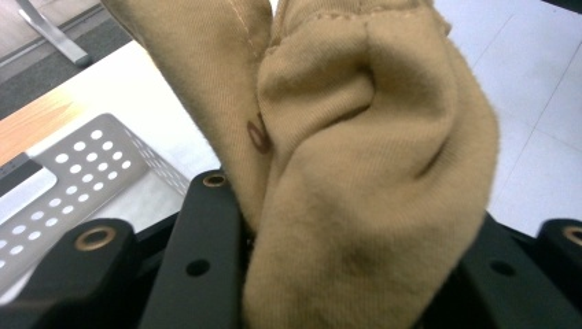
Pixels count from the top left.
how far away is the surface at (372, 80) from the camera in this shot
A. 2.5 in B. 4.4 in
A
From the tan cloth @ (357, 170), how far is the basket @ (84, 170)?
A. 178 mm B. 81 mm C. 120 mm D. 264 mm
D
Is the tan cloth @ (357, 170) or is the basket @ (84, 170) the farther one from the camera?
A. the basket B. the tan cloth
A
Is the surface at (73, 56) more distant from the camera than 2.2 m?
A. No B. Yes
A
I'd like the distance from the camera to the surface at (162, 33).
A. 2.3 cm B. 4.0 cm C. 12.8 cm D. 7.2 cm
D
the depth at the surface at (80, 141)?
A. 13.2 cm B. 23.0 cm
B
